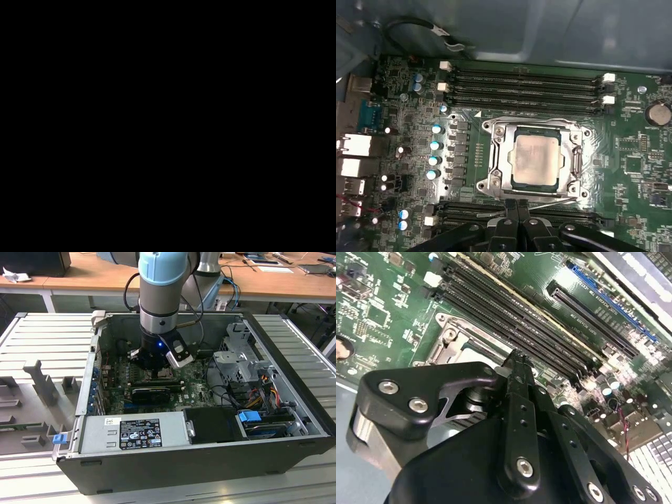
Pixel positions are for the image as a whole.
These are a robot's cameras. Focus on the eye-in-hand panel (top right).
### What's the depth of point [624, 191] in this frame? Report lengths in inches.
Estimated at 7.4 in.

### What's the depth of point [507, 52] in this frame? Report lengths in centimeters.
About 19.3 cm.

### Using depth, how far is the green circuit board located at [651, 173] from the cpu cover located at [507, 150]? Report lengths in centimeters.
~13.6 cm

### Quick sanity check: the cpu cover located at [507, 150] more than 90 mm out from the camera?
Yes.

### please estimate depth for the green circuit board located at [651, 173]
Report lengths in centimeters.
Roughly 19.1 cm.

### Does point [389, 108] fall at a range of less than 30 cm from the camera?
Yes.

